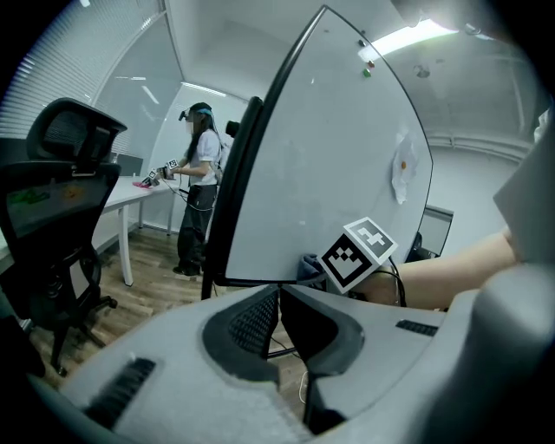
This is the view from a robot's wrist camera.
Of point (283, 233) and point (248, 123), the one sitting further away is point (283, 233).
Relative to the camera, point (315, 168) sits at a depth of twenty-four centimetres.
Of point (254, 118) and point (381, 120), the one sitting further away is point (381, 120).
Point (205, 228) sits one hundred sixteen centimetres from the camera.
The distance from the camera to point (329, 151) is twenty-four centimetres.
